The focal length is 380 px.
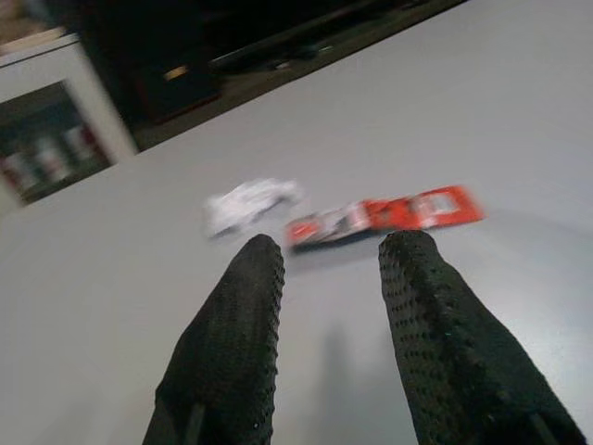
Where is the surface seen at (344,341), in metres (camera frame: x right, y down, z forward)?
(0.028, 0.073, 0.236)

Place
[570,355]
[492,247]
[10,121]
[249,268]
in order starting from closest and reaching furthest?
[249,268] < [570,355] < [492,247] < [10,121]

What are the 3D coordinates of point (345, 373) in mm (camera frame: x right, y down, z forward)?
(26, 86, 218)

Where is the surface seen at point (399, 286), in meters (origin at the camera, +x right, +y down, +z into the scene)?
(0.023, 0.014, 0.086)

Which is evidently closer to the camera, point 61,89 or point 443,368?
point 443,368

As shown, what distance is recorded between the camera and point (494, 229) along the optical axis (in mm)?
282

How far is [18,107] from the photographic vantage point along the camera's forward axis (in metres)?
0.85

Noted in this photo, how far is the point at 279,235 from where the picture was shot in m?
0.34

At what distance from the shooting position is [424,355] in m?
0.07

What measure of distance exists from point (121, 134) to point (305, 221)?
0.80m

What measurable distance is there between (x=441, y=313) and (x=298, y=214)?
300 millimetres

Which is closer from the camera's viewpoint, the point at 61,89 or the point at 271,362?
the point at 271,362

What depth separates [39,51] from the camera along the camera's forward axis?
2.698 ft

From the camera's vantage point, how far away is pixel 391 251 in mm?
93

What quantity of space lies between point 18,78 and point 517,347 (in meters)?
1.06

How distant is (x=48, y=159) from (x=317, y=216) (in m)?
0.88

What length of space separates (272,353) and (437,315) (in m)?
0.03

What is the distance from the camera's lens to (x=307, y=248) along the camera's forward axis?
12.51 inches

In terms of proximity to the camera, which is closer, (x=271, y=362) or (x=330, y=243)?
(x=271, y=362)

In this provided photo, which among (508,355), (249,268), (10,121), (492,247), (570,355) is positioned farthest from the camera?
(10,121)

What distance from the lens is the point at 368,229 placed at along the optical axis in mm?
312

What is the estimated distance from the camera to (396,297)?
9.0 centimetres

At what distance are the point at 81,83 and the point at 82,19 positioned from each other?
6.92 inches
